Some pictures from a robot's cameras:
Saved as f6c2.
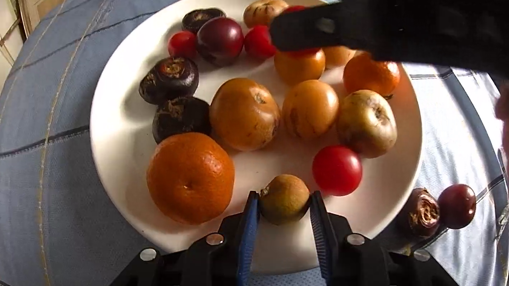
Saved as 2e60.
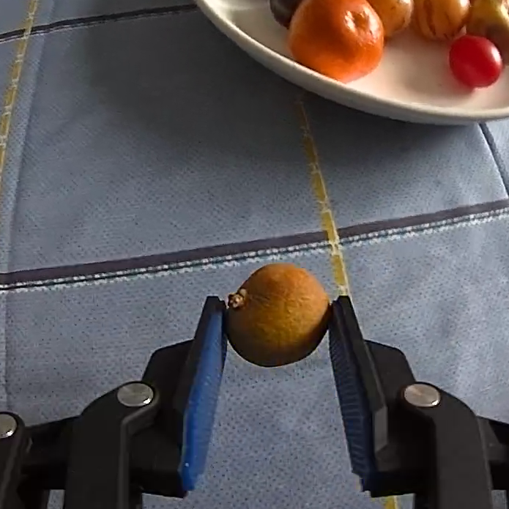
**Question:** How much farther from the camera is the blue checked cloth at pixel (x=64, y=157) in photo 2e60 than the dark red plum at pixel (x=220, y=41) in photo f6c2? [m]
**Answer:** 0.055 m

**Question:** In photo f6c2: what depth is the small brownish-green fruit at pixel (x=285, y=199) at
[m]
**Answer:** about 0.110 m

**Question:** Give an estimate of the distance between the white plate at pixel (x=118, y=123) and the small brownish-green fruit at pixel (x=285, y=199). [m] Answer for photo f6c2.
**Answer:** about 0.126 m

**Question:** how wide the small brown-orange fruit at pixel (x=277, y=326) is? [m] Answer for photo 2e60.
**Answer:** about 0.026 m

